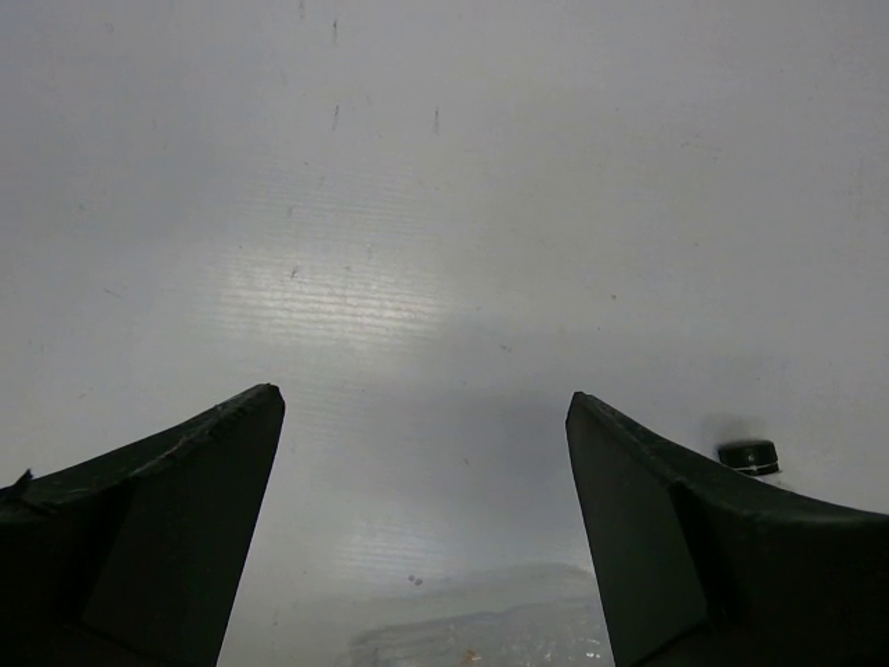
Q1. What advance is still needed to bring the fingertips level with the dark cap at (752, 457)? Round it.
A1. 3 in.

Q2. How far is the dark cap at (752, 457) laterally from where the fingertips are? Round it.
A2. 7 in right.

